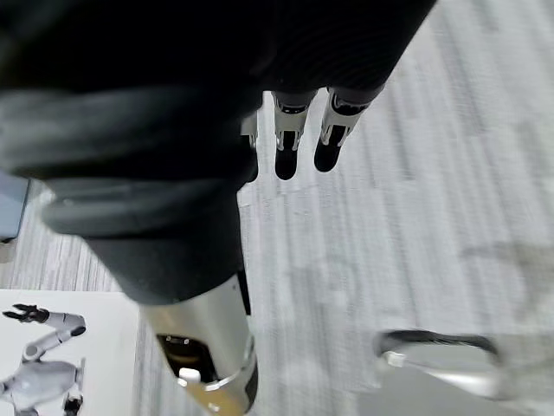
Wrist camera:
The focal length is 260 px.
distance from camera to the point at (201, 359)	7 centimeters
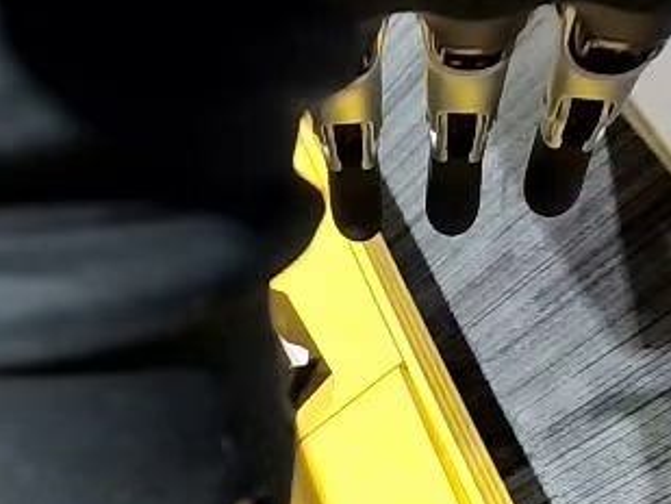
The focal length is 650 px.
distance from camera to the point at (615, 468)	55 centimeters
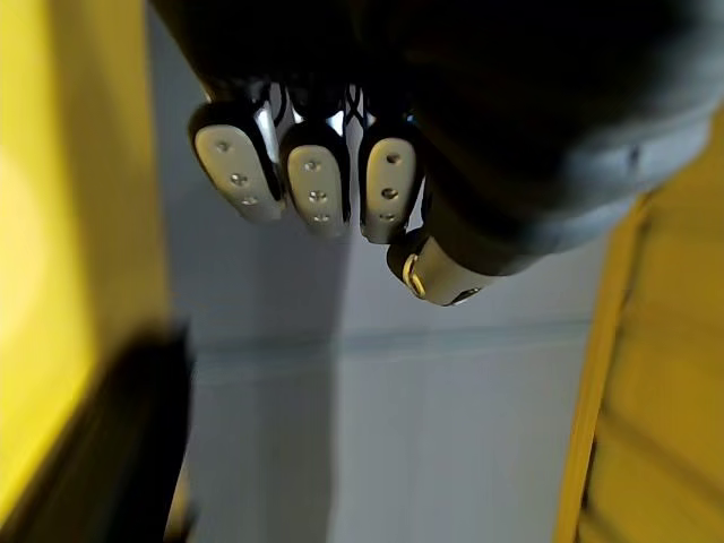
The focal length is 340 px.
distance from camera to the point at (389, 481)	76 centimeters
